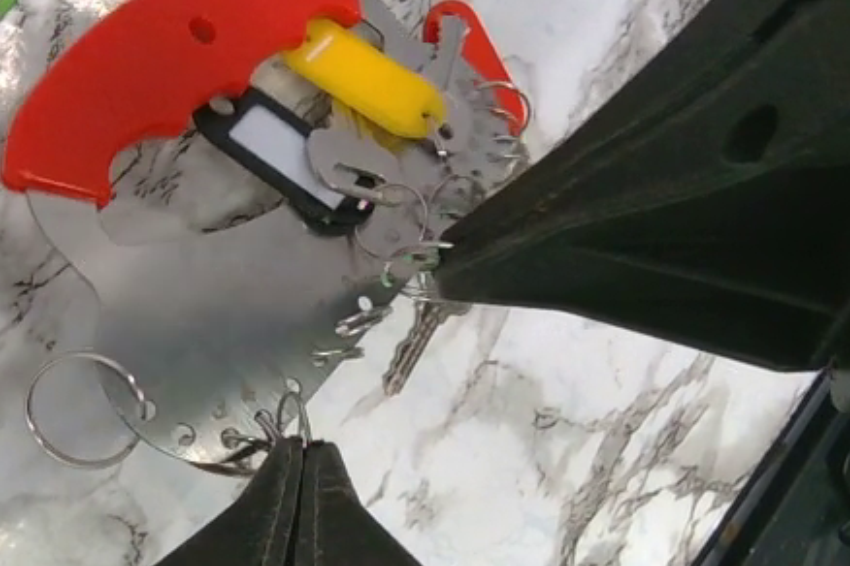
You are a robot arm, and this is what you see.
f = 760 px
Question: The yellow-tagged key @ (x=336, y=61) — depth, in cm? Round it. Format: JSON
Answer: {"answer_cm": 19}

